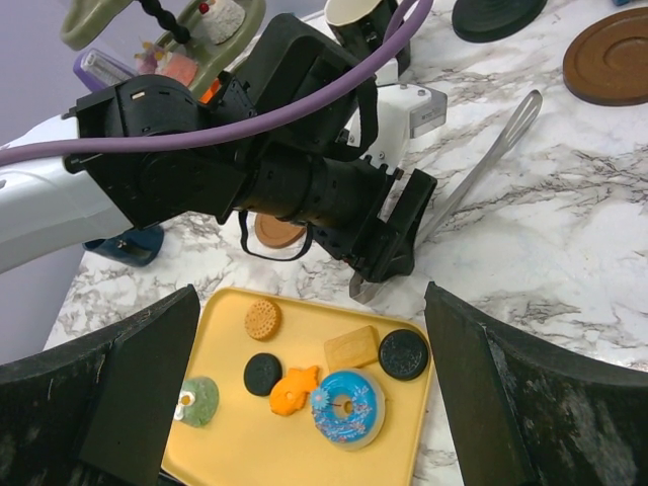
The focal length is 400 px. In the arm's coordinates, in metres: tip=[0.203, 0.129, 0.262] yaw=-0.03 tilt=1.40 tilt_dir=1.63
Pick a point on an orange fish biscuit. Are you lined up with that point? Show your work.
Orange fish biscuit: pixel (291, 390)
Going straight down, the gripper lands at: (463, 389)
Offset right in the picture ≈ -0.167 m
Offset up in the picture ≈ 0.013 m
Picture right, in the arm's axes = (cos(yaw), sin(yaw)) = (cos(-0.03), sin(-0.03)) = (1.000, -0.030)
Picture up, in the arm's axes = (-sin(yaw), cos(yaw)) = (0.030, 1.000)
Move = offset right · picture right + offset up · picture up = -0.167 · (1.000, -0.030) + 0.013 · (0.030, 1.000) = (-0.167, 0.018) m
Target = tip + move = (0.203, 0.129) + (-0.167, 0.018) = (0.036, 0.147) m
Distance to move = √((-0.167)² + 0.018²) = 0.168 m
Lined up (within 0.02 m)? 0.168 ≥ 0.02, so no
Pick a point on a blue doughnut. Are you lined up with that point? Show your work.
Blue doughnut: pixel (360, 424)
Going straight down, the gripper lands at: (463, 389)
Offset right in the picture ≈ -0.084 m
Offset up in the picture ≈ -0.026 m
Picture right, in the arm's axes = (cos(yaw), sin(yaw)) = (cos(-0.03), sin(-0.03)) = (1.000, -0.030)
Picture up, in the arm's axes = (-sin(yaw), cos(yaw)) = (0.030, 1.000)
Move = offset right · picture right + offset up · picture up = -0.084 · (1.000, -0.030) + (-0.026) · (0.030, 1.000) = (-0.085, -0.023) m
Target = tip + move = (0.203, 0.129) + (-0.085, -0.023) = (0.118, 0.106) m
Distance to move = √((-0.085)² + (-0.023)²) = 0.088 m
Lined up (within 0.02 m)? 0.088 ≥ 0.02, so no
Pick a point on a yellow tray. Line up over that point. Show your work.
Yellow tray: pixel (250, 446)
Going straight down, the gripper lands at: (463, 389)
Offset right in the picture ≈ -0.228 m
Offset up in the picture ≈ -0.037 m
Picture right, in the arm's axes = (cos(yaw), sin(yaw)) = (cos(-0.03), sin(-0.03)) = (1.000, -0.030)
Picture up, in the arm's axes = (-sin(yaw), cos(yaw)) = (0.030, 1.000)
Move = offset right · picture right + offset up · picture up = -0.228 · (1.000, -0.030) + (-0.037) · (0.030, 1.000) = (-0.229, -0.030) m
Target = tip + move = (0.203, 0.129) + (-0.229, -0.030) = (-0.026, 0.099) m
Distance to move = √((-0.229)² + (-0.030)²) = 0.231 m
Lined up before moving (within 0.02 m)? 0.231 ≥ 0.02, so no
